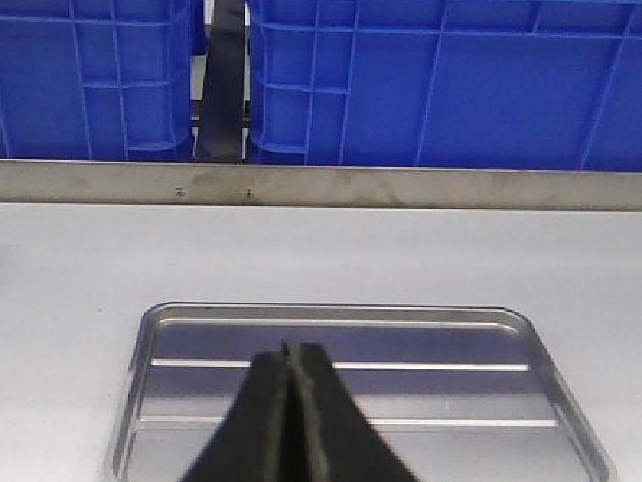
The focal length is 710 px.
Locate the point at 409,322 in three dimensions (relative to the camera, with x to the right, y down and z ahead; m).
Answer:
(0.055, 0.051, 0.457)

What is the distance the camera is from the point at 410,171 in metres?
0.586

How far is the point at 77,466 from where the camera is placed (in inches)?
13.27

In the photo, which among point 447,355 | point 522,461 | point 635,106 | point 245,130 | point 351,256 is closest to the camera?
point 522,461

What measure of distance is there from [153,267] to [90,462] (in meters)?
0.177

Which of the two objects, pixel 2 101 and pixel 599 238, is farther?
pixel 599 238

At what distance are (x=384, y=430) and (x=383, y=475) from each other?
303 mm

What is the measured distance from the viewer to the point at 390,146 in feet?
1.912

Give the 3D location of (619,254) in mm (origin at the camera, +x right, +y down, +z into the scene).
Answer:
(224, 10, 556)

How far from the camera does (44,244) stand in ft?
1.676

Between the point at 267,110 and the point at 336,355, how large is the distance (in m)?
0.224

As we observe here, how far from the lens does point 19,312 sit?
17.25 inches

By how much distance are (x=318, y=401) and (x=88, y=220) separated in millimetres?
490

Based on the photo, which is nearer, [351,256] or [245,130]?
[351,256]

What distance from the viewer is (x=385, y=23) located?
51.4 centimetres

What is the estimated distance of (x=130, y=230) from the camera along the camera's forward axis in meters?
0.539

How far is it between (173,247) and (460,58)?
257 mm

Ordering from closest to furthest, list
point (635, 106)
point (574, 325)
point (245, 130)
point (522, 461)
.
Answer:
point (522, 461) → point (574, 325) → point (635, 106) → point (245, 130)

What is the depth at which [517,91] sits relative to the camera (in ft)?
1.835

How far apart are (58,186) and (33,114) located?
2.40 inches

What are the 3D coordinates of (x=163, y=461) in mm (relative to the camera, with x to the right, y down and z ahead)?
(-75, 104, 341)

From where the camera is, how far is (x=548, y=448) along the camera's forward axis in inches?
14.65
